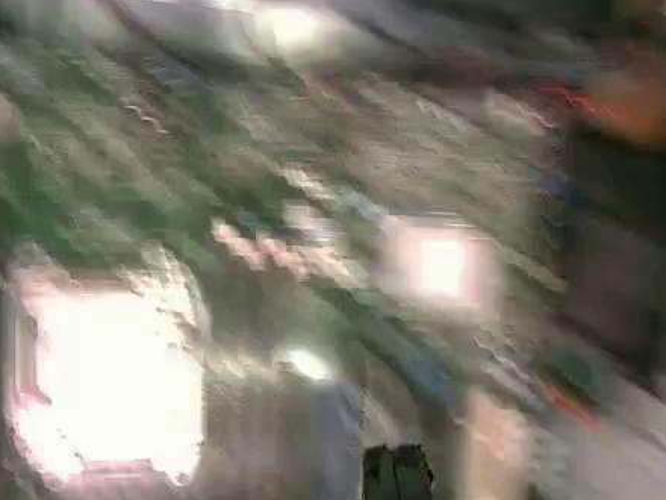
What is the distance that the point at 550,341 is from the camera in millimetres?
314

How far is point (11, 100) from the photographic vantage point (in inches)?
10.17

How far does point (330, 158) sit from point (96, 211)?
110 millimetres

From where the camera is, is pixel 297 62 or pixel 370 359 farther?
pixel 370 359

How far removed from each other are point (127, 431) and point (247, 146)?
0.482 feet

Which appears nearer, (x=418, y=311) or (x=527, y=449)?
(x=418, y=311)

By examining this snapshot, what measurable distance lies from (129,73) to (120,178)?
4.7cm

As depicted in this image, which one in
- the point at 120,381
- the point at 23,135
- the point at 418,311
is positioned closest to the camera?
the point at 23,135

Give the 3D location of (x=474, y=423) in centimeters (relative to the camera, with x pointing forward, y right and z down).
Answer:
(32.5, 7.6, 9.3)

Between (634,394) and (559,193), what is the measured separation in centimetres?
10.2

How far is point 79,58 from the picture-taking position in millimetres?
261

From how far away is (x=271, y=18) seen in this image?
274 mm

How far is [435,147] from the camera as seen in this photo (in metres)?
0.30

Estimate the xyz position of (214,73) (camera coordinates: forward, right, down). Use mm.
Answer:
(272, -54, -80)

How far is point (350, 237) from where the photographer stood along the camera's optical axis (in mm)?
297

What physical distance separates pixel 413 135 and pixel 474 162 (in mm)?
35

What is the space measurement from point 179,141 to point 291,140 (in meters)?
0.05

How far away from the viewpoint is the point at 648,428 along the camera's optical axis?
0.26 meters

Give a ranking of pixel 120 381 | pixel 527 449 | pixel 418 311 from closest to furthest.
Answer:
pixel 120 381 → pixel 418 311 → pixel 527 449

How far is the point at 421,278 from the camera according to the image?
0.31 m

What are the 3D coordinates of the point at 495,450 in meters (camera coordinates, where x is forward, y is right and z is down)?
(0.330, 0.089, 0.110)

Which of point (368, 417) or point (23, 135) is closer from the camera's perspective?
point (23, 135)

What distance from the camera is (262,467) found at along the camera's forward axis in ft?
1.01
